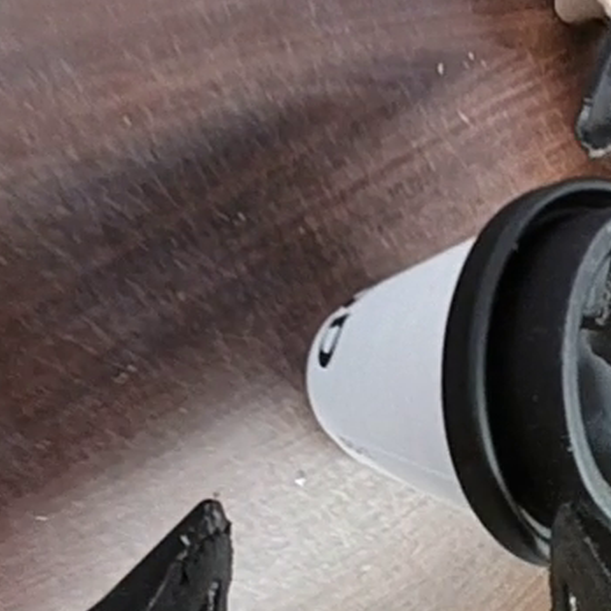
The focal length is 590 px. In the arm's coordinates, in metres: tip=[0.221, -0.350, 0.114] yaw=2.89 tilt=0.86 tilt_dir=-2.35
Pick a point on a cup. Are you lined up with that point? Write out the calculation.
Cup: at (469, 378)
Spot straight below the gripper: (233, 465)
Gap right in the picture ≈ 0.011 m
Gap up in the picture ≈ 0.028 m
Picture right, in the arm's axes = (cos(yaw), sin(yaw)) = (cos(2.89), sin(2.89)) = (-0.969, 0.249)
Picture up, in the arm's axes = (-sin(yaw), cos(yaw)) = (-0.249, -0.969)
Move = gap right * picture right + gap up * picture up = 0.011 * (-0.969, 0.249) + 0.028 * (-0.249, -0.969) = (-0.018, -0.024) m
Target = tip + move = (0.221, -0.350) + (-0.018, -0.024) = (0.203, -0.374) m
Length of the move = sqrt((-0.018)^2 + (-0.024)^2) = 0.030 m
Lined up (within 0.02 m)? 0.030 >= 0.02, so no
